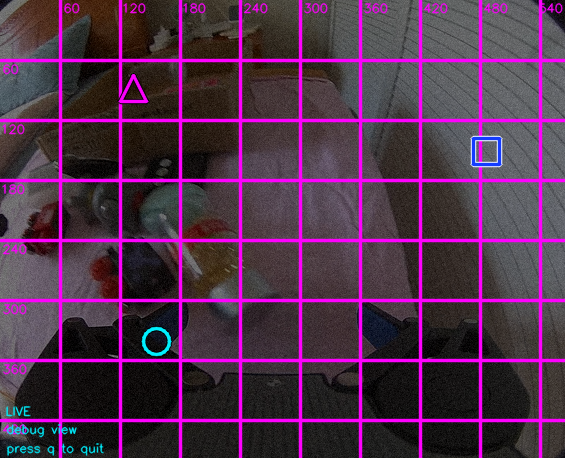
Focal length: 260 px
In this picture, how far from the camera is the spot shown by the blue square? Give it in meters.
I'd estimate 0.254 metres.
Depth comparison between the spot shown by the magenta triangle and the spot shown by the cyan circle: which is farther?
the spot shown by the magenta triangle
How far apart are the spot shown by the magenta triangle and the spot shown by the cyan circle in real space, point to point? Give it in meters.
0.499 metres or so.
